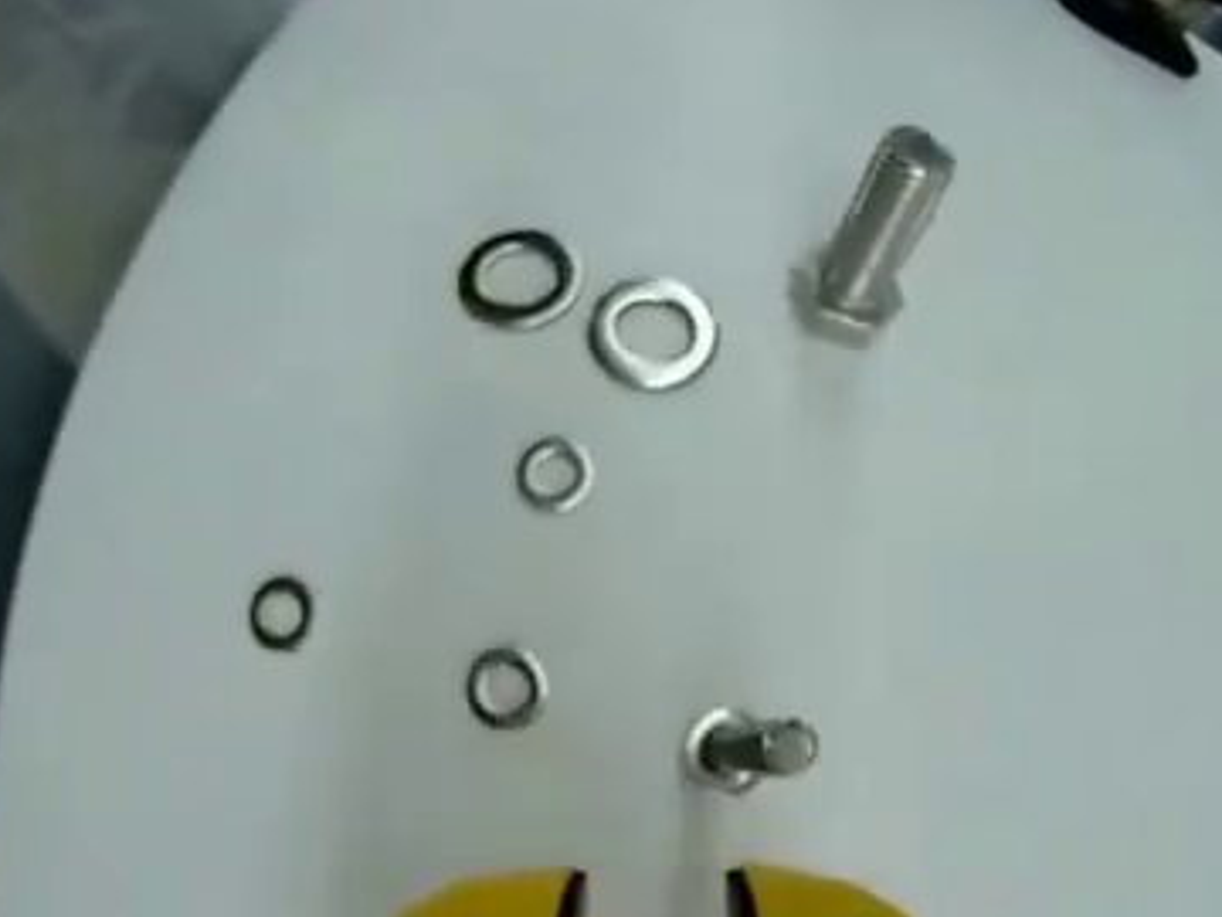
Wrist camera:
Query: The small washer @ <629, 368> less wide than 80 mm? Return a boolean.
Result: true
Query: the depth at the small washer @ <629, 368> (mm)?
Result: 186
